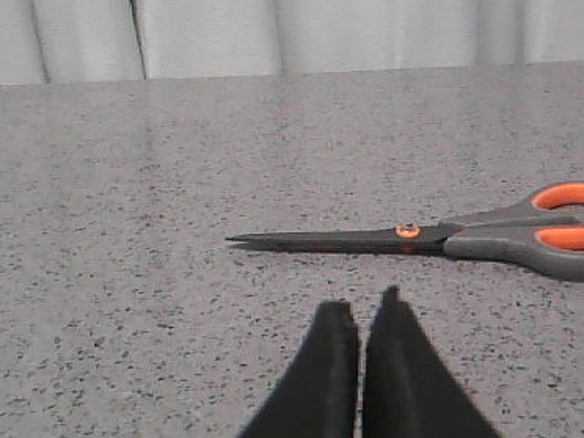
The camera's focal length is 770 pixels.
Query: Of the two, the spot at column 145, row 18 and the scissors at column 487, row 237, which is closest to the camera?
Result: The scissors at column 487, row 237.
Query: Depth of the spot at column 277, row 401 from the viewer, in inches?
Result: 3 in.
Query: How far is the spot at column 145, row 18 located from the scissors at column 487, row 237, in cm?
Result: 35 cm.
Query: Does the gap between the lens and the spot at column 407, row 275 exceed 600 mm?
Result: No.
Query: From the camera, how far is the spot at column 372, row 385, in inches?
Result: 4 in.
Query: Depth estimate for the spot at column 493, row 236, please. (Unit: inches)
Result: 13 in.
